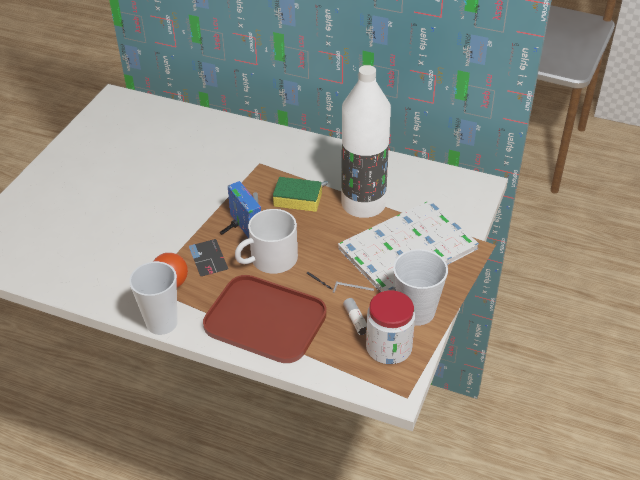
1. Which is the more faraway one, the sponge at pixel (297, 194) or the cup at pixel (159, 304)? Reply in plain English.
The farther one is the sponge.
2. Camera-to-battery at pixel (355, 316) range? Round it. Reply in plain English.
Depth: 1.6 m.
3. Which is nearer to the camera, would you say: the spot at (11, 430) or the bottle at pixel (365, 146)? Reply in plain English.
The bottle at pixel (365, 146), I think.
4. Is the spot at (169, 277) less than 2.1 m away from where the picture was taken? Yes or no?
yes
